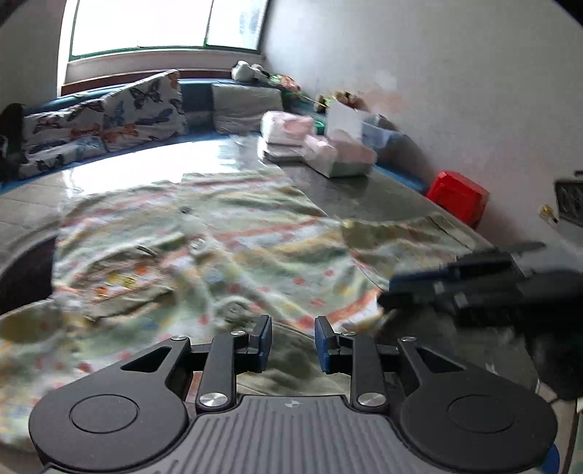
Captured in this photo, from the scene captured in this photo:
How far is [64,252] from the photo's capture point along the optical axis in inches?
8.19

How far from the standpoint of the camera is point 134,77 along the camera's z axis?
4.956 feet

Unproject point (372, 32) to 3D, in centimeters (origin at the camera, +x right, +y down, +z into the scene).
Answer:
(58.7, -167.1, 145.2)

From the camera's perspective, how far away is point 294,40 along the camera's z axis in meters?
2.015

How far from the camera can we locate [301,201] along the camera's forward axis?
35.5 cm

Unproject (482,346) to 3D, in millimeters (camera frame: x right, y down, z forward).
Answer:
(194, 93, 219)

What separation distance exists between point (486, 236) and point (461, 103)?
2.791 feet

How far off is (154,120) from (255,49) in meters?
1.729

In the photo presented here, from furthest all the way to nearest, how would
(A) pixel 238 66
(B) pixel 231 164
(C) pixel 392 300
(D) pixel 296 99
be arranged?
(D) pixel 296 99 → (A) pixel 238 66 → (B) pixel 231 164 → (C) pixel 392 300

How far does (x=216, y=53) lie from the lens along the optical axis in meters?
2.049

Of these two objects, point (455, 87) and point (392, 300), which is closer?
point (392, 300)

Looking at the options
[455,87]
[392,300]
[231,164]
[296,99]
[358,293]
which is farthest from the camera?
[296,99]

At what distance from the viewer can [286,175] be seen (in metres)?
0.414

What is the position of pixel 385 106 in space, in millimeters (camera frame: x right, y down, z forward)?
(657, -1082, 1662)

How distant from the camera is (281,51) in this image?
7.127 feet

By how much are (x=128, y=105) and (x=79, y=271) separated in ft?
5.450

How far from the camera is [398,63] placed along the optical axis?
4.741 feet

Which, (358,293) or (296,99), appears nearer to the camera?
(358,293)

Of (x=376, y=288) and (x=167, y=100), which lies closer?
(x=376, y=288)

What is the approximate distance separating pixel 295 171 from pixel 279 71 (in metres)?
2.521

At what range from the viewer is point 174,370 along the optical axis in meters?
0.075

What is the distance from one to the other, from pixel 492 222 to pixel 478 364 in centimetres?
157.3

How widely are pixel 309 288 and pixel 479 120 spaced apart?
1.692 metres
